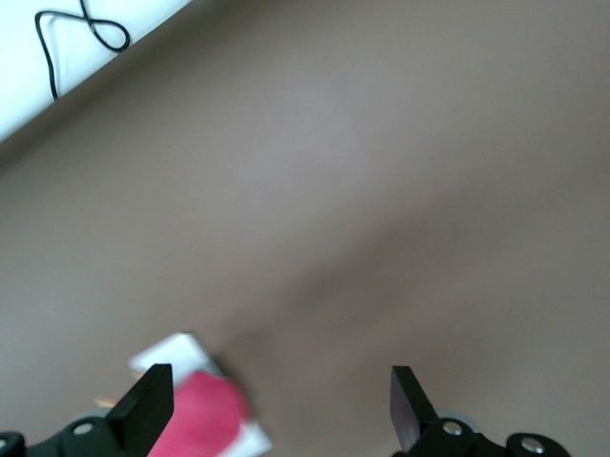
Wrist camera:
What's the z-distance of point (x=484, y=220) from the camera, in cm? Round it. 54 cm, roughly.
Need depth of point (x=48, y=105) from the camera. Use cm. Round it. Close to 54 cm.
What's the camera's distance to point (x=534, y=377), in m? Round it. Looks like 0.58 m.
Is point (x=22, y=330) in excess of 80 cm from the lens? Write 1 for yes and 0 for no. 0
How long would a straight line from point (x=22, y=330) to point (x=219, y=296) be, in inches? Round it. About 13 in.
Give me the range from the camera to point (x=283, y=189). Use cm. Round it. 54 cm or so.
